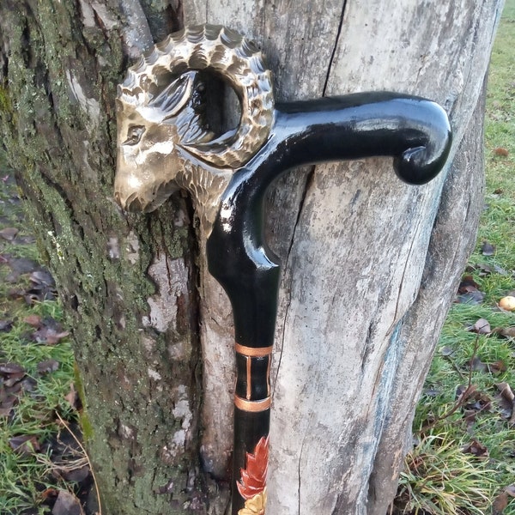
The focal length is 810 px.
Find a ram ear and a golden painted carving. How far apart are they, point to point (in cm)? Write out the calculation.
Ram ear: pixel (169, 99), depth ~ 51.4 cm
Golden painted carving: pixel (181, 123), depth ~ 51.7 cm
Offset across the image ~ 1.6 cm
Depth offset = 51.7 - 51.4 = 0.3 cm
Straight-line distance = sqrt(offset across the image**2 + depth offset**2) = sqrt(1.6**2 + 0.3**2) = 1.6 cm
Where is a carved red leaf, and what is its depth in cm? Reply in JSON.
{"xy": [255, 470], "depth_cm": 60.6}
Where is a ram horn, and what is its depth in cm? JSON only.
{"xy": [230, 69], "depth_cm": 49.0}
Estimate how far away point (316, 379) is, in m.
0.646
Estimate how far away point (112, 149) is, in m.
0.562
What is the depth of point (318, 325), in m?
0.614
